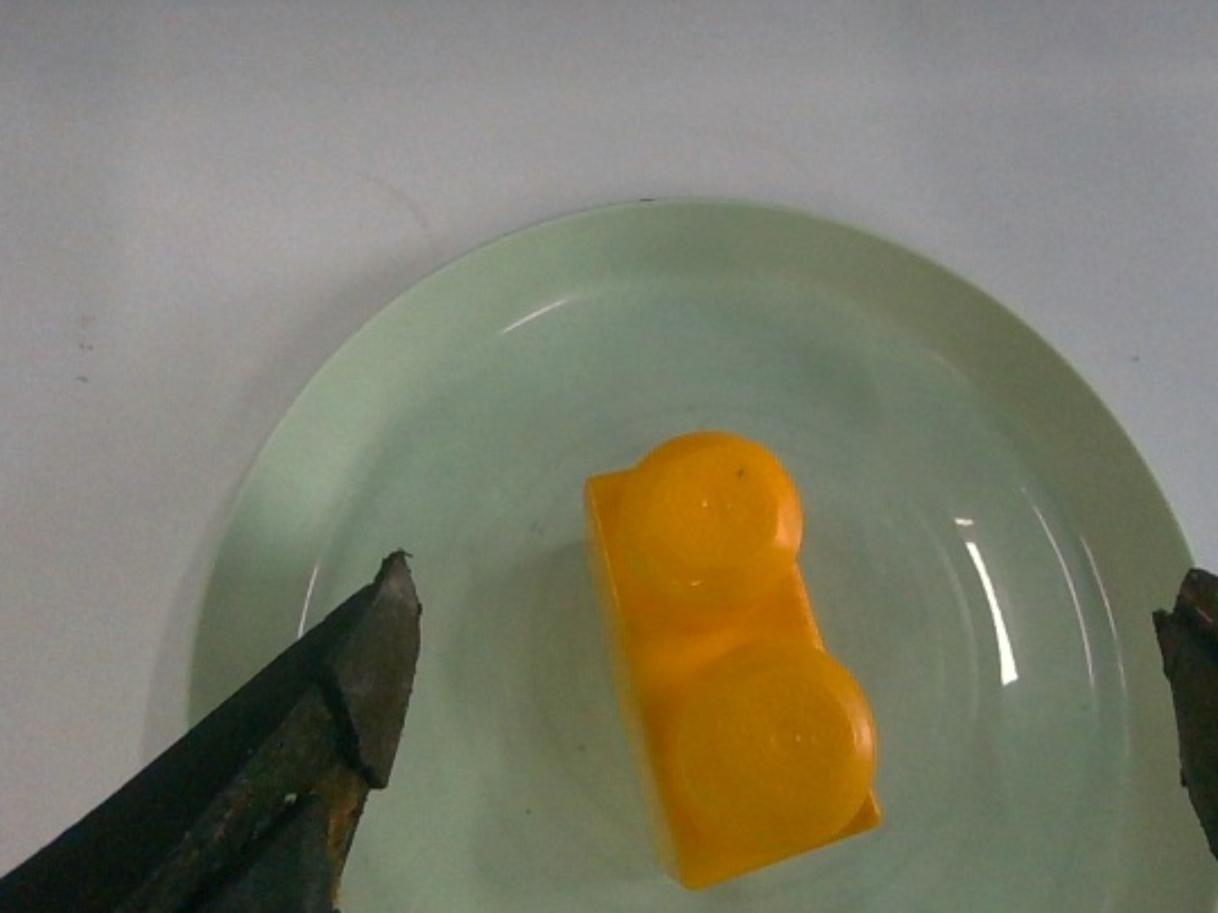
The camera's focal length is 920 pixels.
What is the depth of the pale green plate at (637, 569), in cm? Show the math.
Actual size ≈ 18.2 cm
Edge pixels: (211, 569), (1187, 569)
Size in the image = 1187 - 211 = 976 px
Distance = focal length × actual size / size in the image = 920 × 18.2 / 976 = 17.2 cm
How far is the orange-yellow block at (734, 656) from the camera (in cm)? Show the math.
Actual size ≈ 5.6 cm
Edge pixels: (678, 439), (787, 857)
Size in the image = √((787 - 678)² + (857 - 439)²) = 432 px
Distance = focal length × actual size / size in the image = 920 × 5.6 / 432 = 11.9 cm
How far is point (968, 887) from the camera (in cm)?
16.8
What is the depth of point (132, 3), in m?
0.227
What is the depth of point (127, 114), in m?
0.214
